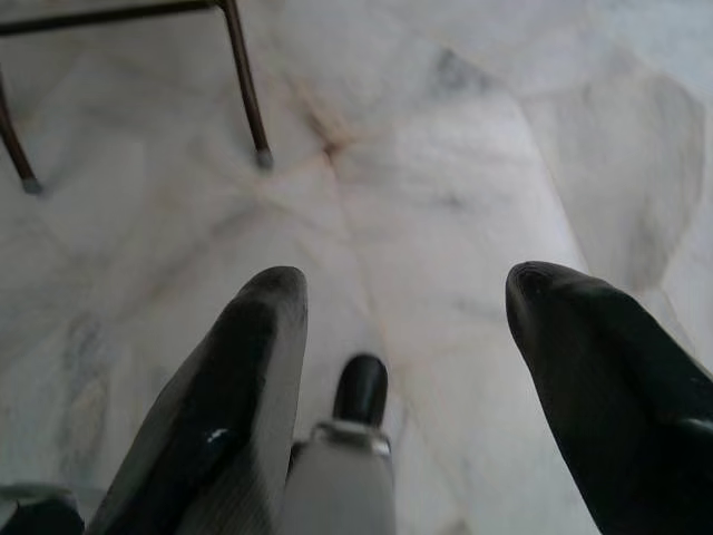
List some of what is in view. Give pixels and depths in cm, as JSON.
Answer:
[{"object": "table leg", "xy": [244, 89], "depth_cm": 70.4}]

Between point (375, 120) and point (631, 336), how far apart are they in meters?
0.72

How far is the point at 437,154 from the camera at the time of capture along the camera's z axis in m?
0.72

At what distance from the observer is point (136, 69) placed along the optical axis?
841 mm

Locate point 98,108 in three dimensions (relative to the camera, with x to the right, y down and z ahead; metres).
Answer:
(-0.471, -0.289, 0.841)

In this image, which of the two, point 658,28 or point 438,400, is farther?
point 658,28

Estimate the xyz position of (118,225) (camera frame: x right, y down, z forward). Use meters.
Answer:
(-0.417, -0.068, 0.810)

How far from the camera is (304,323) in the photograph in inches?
3.86

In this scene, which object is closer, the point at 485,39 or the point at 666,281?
the point at 666,281

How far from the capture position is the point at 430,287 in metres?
0.67

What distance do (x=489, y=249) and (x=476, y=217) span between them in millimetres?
53

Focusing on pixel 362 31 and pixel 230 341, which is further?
pixel 362 31

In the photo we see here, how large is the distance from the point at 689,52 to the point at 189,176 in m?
0.87

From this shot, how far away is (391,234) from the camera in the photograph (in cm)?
69.5

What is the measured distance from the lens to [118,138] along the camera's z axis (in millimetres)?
832

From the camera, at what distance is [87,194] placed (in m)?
0.83

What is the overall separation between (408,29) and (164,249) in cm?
57.3

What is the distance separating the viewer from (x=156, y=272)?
77.2 centimetres
